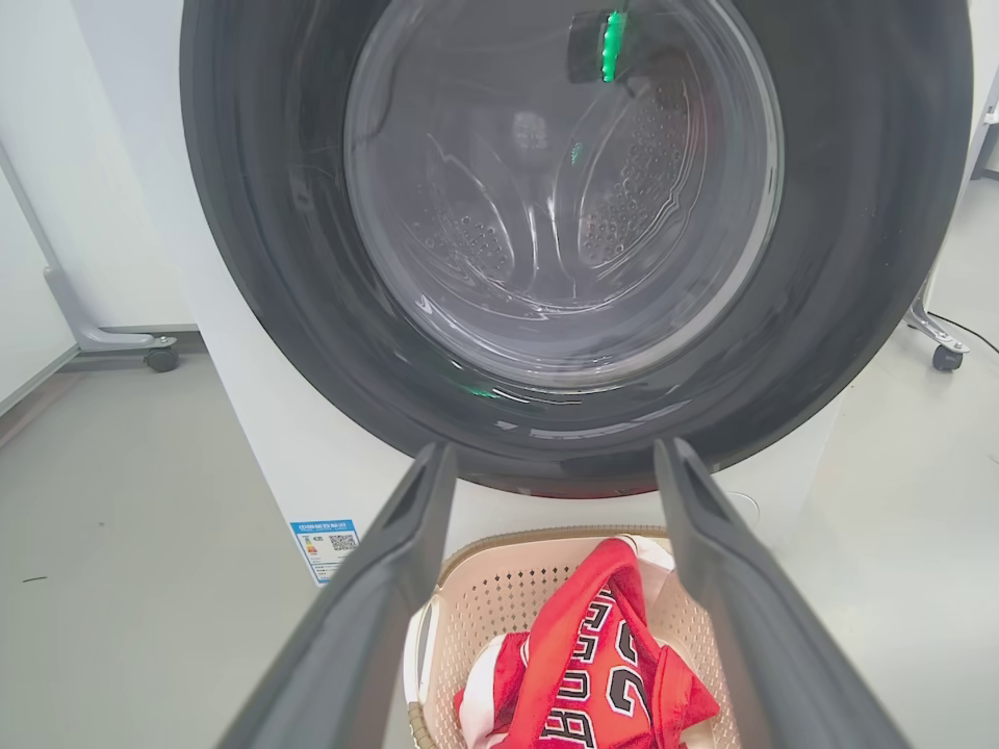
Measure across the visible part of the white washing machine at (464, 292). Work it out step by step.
Real size ≈ 52.5 cm
Opposite edges: (185, 292), (916, 292)
Size in pixels = 916 - 185 = 731 px
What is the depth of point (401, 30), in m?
0.314
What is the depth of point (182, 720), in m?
0.415
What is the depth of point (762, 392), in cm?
37.8
